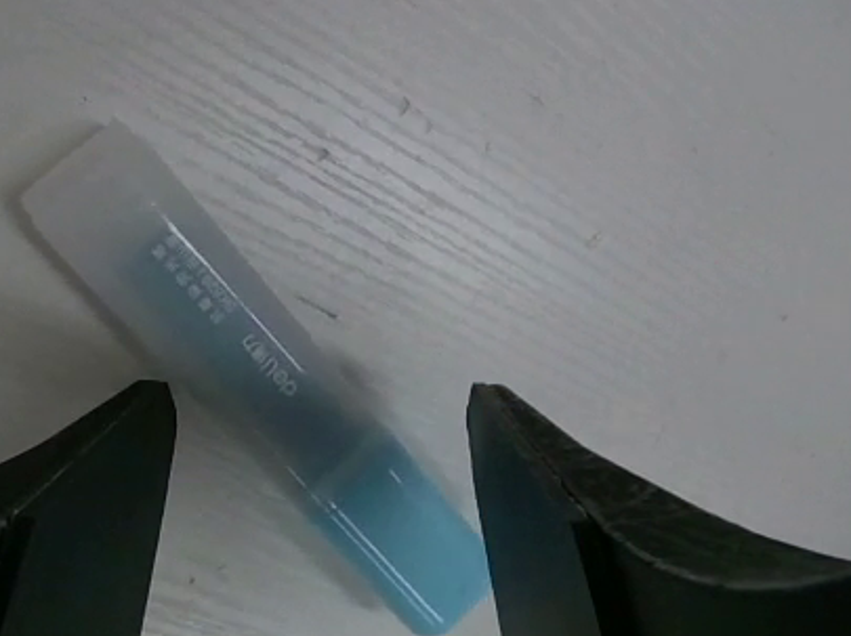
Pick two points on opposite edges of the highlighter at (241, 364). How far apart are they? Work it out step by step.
Physical span ≈ 11.7 cm
Endpoints: (64, 157), (459, 618)
Span in pixels = √((459 - 64)² + (618 - 157)²) = 607 px
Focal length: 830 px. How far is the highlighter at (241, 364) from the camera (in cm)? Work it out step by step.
Distance = focal length × physical span / span in pixels = 830 × 11.7 / 607 = 16.0 cm
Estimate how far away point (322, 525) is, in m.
0.160
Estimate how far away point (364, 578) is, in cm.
16.3
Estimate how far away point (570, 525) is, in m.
0.082
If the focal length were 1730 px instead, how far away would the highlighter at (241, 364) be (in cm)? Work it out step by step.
Distance = focal length × physical span / span in pixels = 1730 × 11.7 / 607 = 33.3 cm
